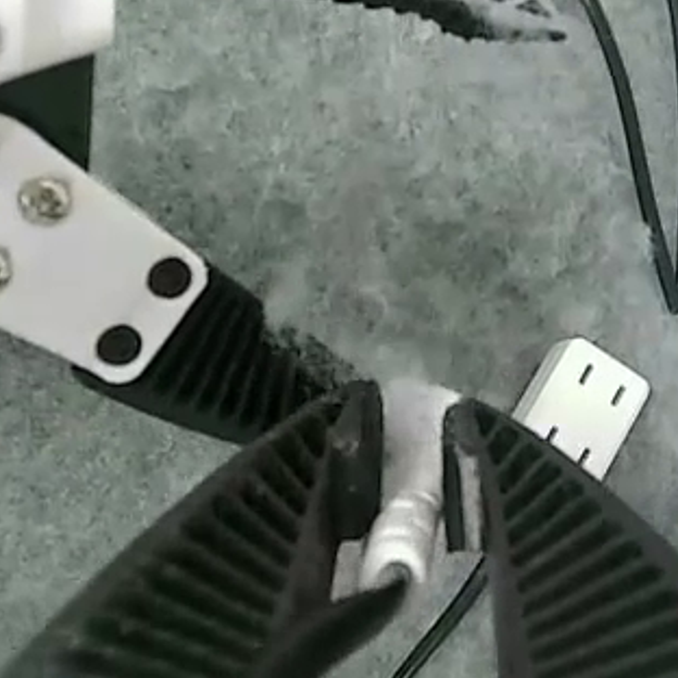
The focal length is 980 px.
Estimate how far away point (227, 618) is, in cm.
9.0
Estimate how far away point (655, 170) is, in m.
0.330
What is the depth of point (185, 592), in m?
0.091
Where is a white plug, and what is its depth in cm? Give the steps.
Position in the image: (581, 403)
Edge pixels: (537, 373), (629, 434)
Apparent span = sqrt((629 - 537)^2 + (434 - 373)^2) = 110 px
True span: about 3.3 cm
Distance from the camera = focal length * true span / apparent span = 980 * 3.3 / 110 = 29.4 cm
